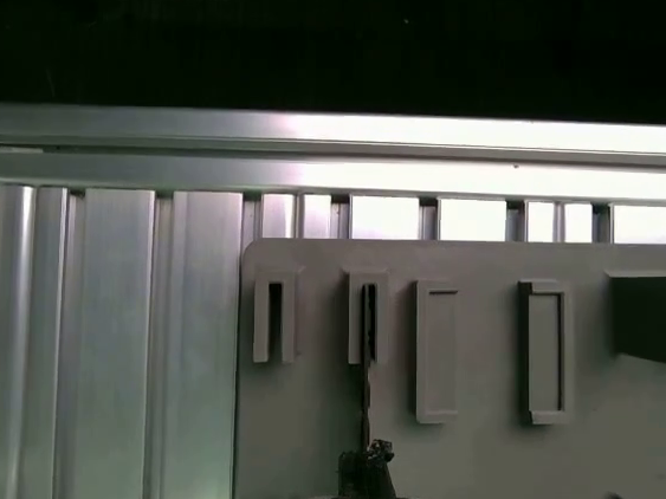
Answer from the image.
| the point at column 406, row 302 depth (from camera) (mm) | 202 |
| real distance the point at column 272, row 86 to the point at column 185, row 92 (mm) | 178 |
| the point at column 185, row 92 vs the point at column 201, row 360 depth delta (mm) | 750 |
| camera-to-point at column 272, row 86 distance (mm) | 958 |
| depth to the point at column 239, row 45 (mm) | 967 |
